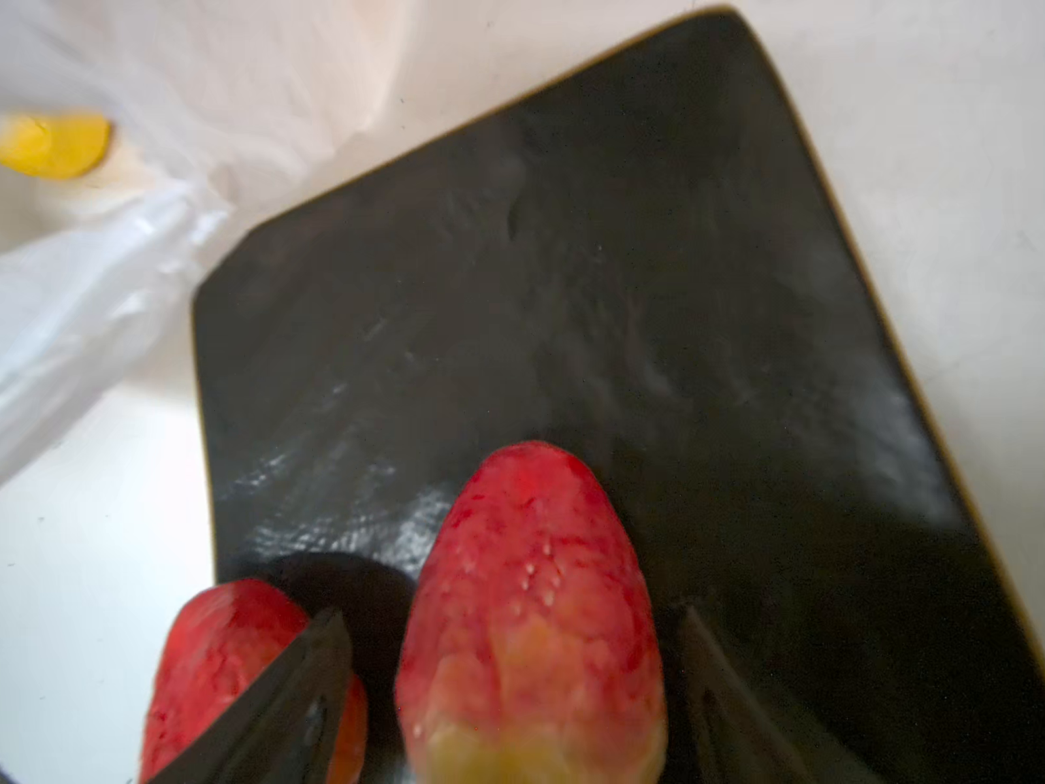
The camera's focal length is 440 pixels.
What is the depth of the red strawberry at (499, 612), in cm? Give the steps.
Real span ≈ 5.0 cm
Edge pixels: (410, 612), (652, 612)
Span in pixels = 652 - 410 = 242 px
Distance = focal length * real span / span in pixels = 440 * 5.0 / 242 = 9.1 cm
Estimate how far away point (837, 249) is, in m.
0.10
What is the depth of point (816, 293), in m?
0.11
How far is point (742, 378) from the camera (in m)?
0.11
